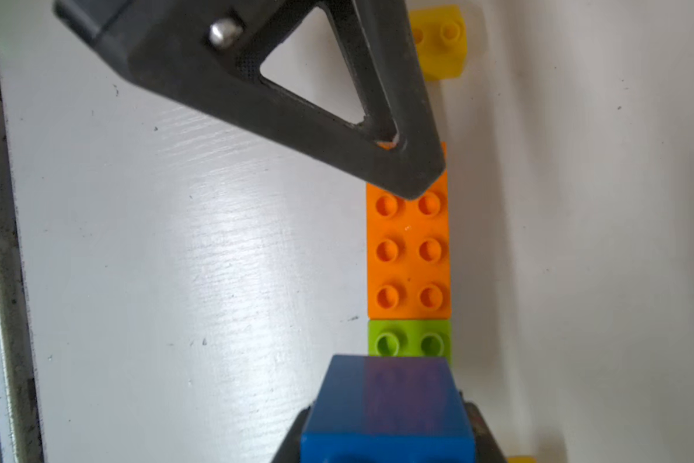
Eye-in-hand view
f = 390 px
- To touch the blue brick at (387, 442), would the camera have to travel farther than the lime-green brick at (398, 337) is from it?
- no
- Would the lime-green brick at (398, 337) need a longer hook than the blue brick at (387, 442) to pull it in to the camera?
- yes
